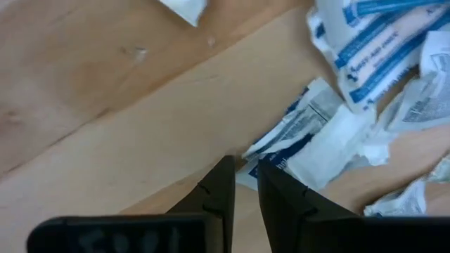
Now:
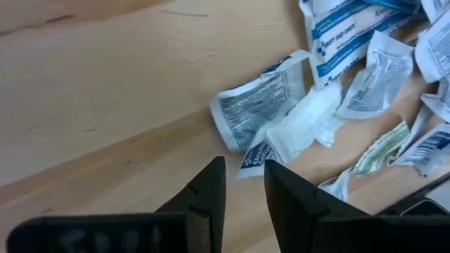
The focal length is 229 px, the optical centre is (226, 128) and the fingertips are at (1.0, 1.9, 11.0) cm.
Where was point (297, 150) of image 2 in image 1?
[326, 178]
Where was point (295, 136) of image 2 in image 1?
[322, 165]
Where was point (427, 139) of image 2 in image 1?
out of view
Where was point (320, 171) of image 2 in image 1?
[378, 184]
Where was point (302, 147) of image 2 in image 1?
[332, 174]
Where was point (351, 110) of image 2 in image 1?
[409, 123]
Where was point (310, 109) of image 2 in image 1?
[337, 135]
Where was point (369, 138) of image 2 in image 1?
[447, 142]
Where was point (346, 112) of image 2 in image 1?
[402, 125]
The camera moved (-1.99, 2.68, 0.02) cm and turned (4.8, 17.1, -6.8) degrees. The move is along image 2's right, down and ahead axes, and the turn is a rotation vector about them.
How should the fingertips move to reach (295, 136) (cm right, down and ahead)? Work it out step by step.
Match in image 1: (322, 165)
Lens distortion: small
Without the rotation = (322, 165) rotated by (-4.8, -17.1, 6.8) degrees = (244, 188)
Disparity in y = 188 - 136 = 52 px
Pixels from centre = 188 - 128 = 60 px
Depth = (focal length * move down - pixels from centre * move ahead) / disparity = (229 * 2.68 - 60 * 0.02) / 52 = (613.72 - 1.2) / 52 = 612.52 / 52 = 11.8 cm
Right of the camera = (x - centre x) * depth / focal length = (295 - 226) * 11.8 / 229 = 3.6 cm
Down from the camera = (y - centre y) * depth / focal length = (136 - 128) * 11.8 / 229 = 0.4 cm
From the fingertips = (right, down, depth) - fingertips = (3.6, 0.4, 11.8) - (1.0, 1.9, 11.0) = (2.6, -1.5, 0.8) cm
Between the fingers? maybe
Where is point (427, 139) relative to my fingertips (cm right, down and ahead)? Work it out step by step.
Match in image 1: out of view, so can't triangulate
Depth by eye ~ 17.8 cm
Right of the camera ~ 15.9 cm
Down from the camera ~ 0.8 cm
From the fingertips = (right, down, depth) - fingertips = (15.9, 0.8, 17.8) - (1.0, 1.9, 11.0) = (14.9, -1.1, 6.8) cm
Between the fingers? no
